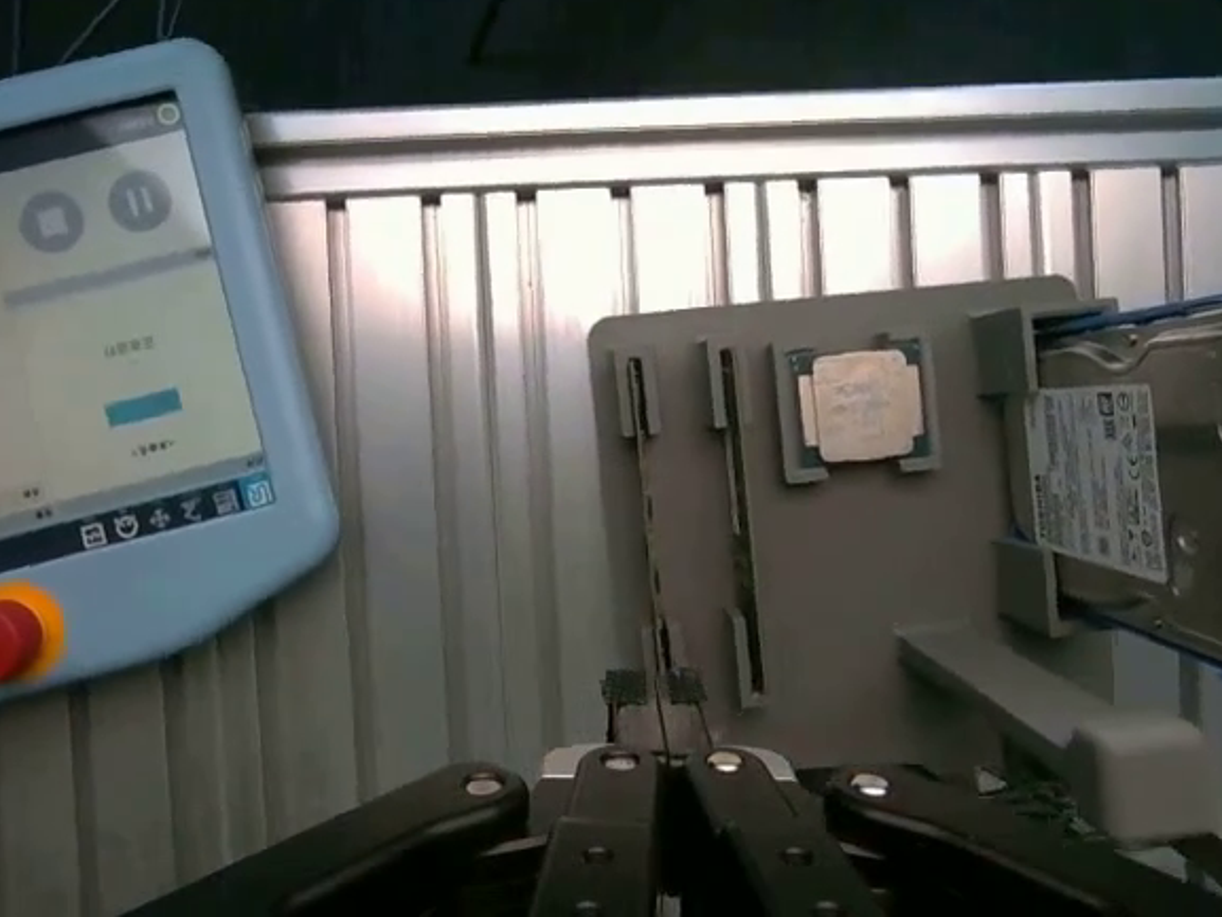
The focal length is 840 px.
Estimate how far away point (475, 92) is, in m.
1.190
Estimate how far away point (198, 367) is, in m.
0.314
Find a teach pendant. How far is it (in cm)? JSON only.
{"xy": [98, 367], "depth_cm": 31.5}
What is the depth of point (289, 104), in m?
1.196
